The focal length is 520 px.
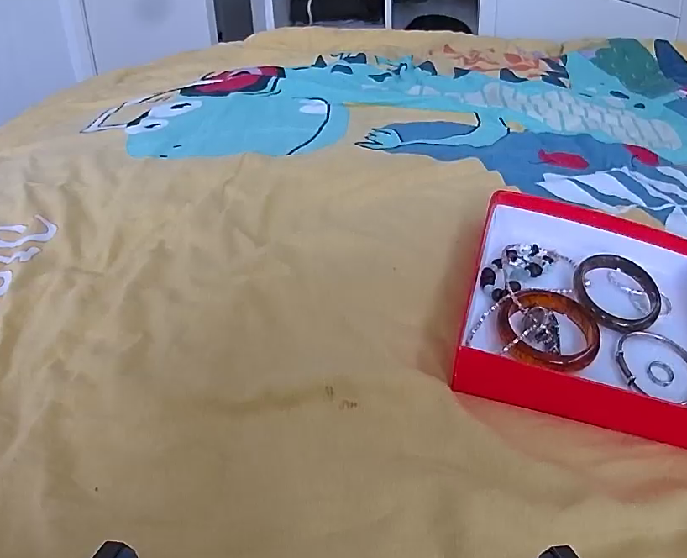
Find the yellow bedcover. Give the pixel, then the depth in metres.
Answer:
(242, 355), 0.333 metres

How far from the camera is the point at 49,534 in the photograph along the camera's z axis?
0.717 ft

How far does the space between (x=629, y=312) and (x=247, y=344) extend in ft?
0.948

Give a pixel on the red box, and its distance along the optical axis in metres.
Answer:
(603, 413), 0.271 metres

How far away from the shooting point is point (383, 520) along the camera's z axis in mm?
231

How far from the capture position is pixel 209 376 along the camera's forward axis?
1.044 ft

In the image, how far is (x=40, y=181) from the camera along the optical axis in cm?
61.3

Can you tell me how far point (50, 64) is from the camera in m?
2.054

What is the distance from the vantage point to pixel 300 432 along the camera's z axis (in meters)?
0.280

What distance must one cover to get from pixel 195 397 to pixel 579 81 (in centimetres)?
96.8

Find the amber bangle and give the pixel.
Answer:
(548, 338)

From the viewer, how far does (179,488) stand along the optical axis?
0.816 feet

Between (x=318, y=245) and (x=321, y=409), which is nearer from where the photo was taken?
(x=321, y=409)

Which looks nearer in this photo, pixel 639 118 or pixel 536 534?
pixel 536 534

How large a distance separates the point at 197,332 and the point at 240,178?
0.795 feet

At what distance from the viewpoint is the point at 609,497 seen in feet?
0.750

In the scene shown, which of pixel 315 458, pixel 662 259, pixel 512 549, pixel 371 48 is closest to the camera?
pixel 512 549

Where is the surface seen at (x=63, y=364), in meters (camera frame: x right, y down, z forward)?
(-0.202, 0.052, 0.332)

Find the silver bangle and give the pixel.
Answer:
(658, 369)

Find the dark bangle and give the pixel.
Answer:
[617,292]

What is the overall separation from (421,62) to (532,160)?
48.9 centimetres

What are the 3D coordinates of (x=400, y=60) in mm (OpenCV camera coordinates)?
(111, -443, 974)
